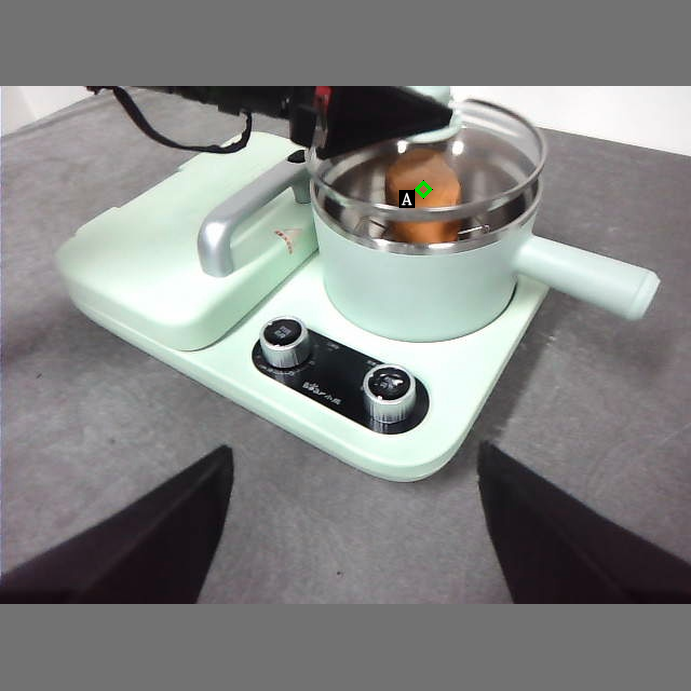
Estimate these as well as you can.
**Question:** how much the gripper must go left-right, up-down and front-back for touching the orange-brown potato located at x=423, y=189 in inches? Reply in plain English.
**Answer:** 2 inches right, 2 inches up and 10 inches forward in the hand's frame.

